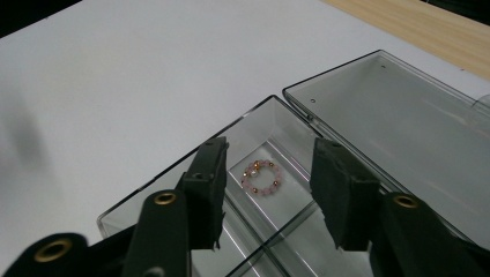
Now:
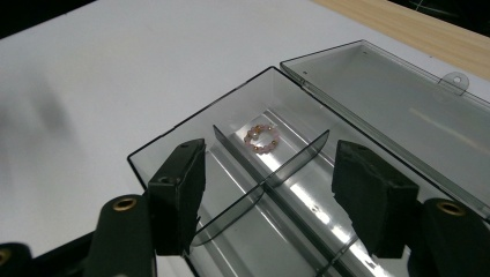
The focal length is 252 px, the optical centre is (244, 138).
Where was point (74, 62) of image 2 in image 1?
[53, 77]
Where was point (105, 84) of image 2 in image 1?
[86, 104]
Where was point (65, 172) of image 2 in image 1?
[38, 215]
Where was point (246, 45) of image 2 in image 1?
[244, 56]
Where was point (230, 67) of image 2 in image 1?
[226, 84]
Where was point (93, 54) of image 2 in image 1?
[74, 67]
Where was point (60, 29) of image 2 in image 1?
[40, 36]
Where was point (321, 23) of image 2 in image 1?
[331, 28]
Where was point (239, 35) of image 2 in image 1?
[236, 43]
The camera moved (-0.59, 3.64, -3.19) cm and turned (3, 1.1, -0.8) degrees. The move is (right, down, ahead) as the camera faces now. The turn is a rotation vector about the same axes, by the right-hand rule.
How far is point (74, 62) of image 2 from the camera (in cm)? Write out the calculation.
Match in image 1: (53, 77)
Lens distortion: small
Without the rotation = (53, 77) rotated by (-3, -1.1, 0.8) degrees = (48, 87)
Parallax in x = 48 - 74 = -26 px
Pixels from centre = 48 - 244 = -196 px
Depth = (focal length × move right - pixels from centre × move ahead) / parallax = (252 × (-0.59) - (-196) × (-3.19)) / (-26) = (-148.68 - 625.24) / (-26) = -773.92 / (-26) = 29.8 cm
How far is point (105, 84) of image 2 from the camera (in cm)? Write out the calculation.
Match in image 1: (86, 104)
Lens distortion: small
Without the rotation = (86, 104) rotated by (-3, -1.1, 0.8) degrees = (81, 115)
Parallax in y = 115 - 84 = 31 px
Pixels from centre = 115 - 138 = -23 px
Depth = (focal length × move down - pixels from centre × move ahead) / parallax = (252 × 3.64 - (-23) × (-3.19)) / 31 = (917.28 - 73.37) / 31 = 843.91 / 31 = 27.2 cm
